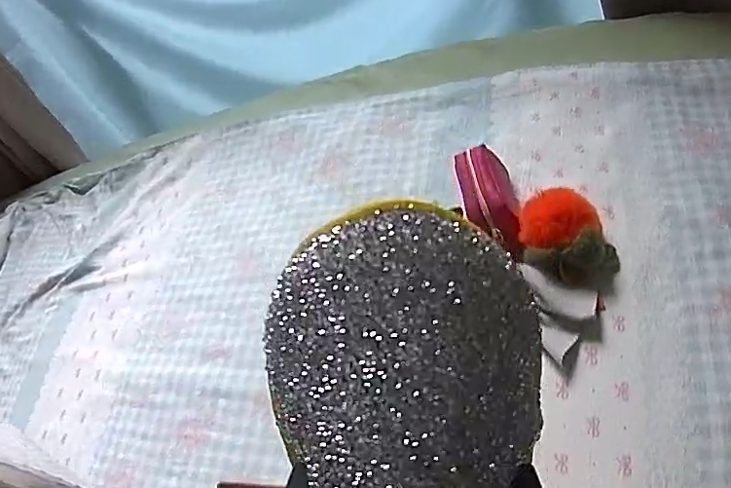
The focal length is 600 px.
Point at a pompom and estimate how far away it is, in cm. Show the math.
Position in the image: (556, 217)
Opposite edges: (519, 218), (600, 218)
Size in pixels = 600 - 519 = 81 px
Real size ≈ 7.0 cm
Depth = focal length · real size / size in pixels = 600 · 7.0 / 81 = 51.9 cm
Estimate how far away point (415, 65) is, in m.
0.790
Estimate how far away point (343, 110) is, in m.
0.775
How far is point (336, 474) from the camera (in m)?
0.101
